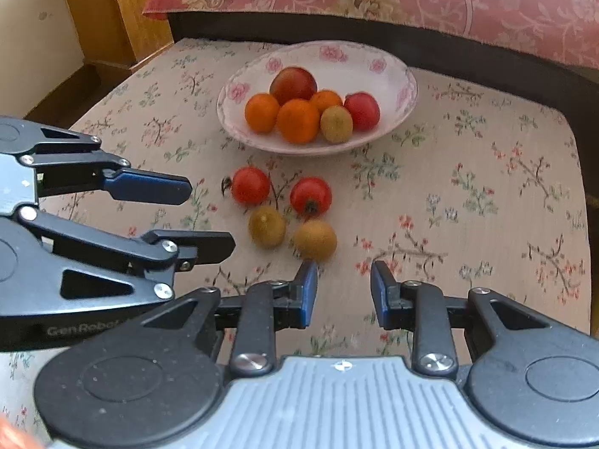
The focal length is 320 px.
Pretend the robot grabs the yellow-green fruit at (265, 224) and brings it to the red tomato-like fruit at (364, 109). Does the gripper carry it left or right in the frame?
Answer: right
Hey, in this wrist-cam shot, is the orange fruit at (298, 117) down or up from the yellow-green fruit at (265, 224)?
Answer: up
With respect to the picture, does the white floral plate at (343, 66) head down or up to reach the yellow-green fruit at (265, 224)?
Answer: down
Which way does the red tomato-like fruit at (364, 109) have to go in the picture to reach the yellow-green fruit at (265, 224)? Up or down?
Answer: down
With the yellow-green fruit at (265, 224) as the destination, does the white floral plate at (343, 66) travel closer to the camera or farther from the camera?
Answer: closer
